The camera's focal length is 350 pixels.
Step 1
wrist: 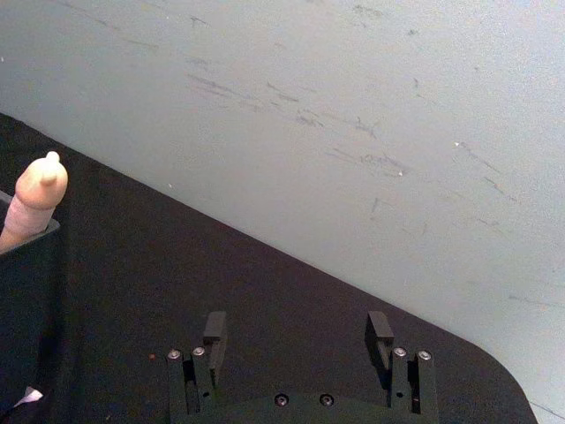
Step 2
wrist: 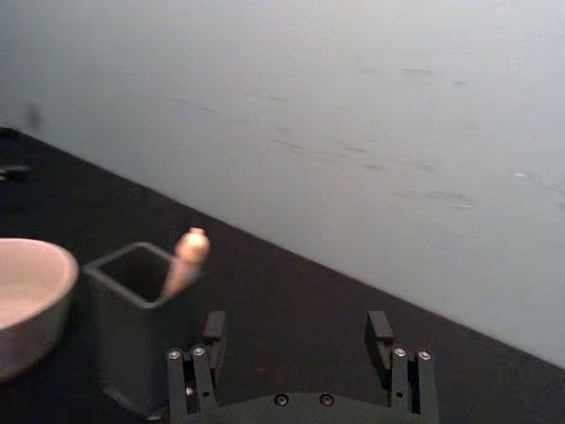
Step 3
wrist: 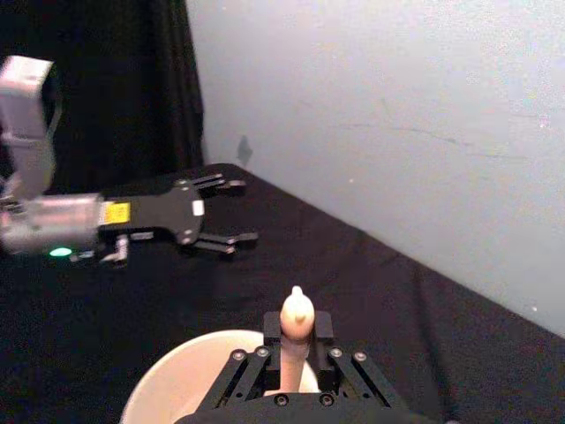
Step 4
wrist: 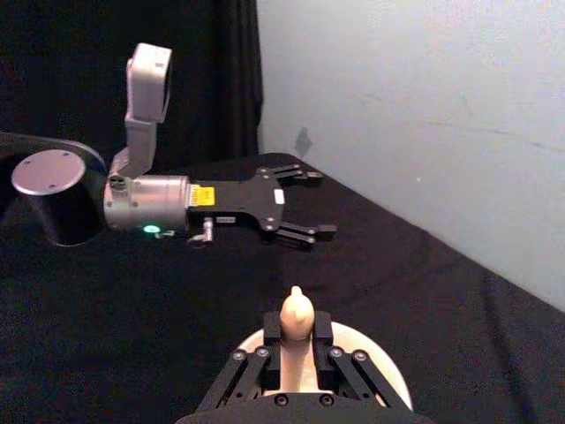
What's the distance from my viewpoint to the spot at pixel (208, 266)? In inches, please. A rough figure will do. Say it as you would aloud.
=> nineteen inches
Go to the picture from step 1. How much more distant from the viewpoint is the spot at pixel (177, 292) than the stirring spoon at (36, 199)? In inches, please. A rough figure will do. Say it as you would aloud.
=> seven inches
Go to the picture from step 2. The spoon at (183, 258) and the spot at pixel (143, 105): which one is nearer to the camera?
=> the spoon at (183, 258)
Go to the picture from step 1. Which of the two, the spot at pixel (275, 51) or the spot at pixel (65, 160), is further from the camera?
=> the spot at pixel (65, 160)
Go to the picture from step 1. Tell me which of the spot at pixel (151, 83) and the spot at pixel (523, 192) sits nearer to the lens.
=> the spot at pixel (523, 192)
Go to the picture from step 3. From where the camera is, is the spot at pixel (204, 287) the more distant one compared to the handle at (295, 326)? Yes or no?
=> yes
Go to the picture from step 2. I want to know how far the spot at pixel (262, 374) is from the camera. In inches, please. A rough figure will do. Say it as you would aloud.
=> thirteen inches
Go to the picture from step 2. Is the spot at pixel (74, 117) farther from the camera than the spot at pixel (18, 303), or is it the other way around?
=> the spot at pixel (74, 117)
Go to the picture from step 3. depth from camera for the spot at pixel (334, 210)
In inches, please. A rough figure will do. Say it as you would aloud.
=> twenty-four inches
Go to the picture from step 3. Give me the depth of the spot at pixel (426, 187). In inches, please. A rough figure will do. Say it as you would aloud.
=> eighteen inches
